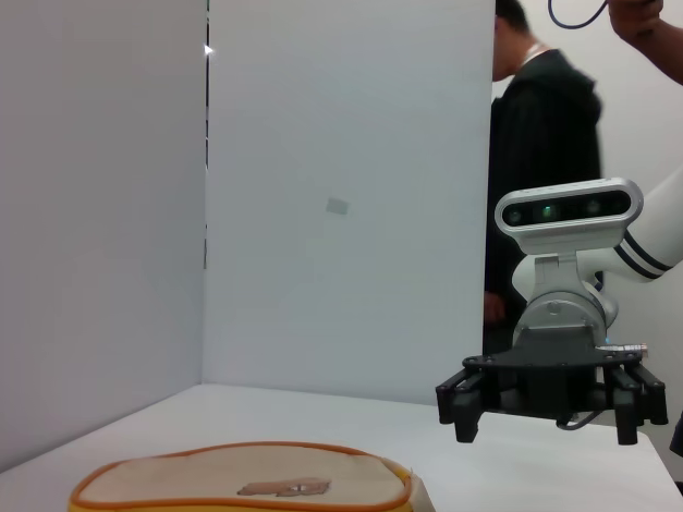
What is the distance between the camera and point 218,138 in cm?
96.9

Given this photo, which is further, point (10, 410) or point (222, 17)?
point (222, 17)

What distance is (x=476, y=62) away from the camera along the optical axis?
2.796 ft

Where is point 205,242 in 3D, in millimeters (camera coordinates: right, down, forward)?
(-202, -20, 982)

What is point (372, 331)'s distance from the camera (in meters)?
0.92

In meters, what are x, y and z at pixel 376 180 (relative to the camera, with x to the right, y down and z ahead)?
(0.047, -0.103, 0.902)

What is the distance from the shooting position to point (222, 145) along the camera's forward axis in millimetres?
968

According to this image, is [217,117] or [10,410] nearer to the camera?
[10,410]

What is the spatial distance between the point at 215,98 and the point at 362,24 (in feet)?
0.78

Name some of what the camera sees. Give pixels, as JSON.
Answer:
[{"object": "bag", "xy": [247, 495]}]

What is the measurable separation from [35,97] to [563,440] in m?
0.66

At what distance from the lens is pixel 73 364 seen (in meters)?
0.70

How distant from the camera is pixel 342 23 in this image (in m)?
0.90

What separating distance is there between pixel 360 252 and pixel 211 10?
0.41 metres

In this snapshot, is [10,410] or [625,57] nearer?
[10,410]

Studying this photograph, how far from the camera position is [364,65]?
2.934 feet

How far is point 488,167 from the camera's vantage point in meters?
0.85

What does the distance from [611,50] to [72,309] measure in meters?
1.56
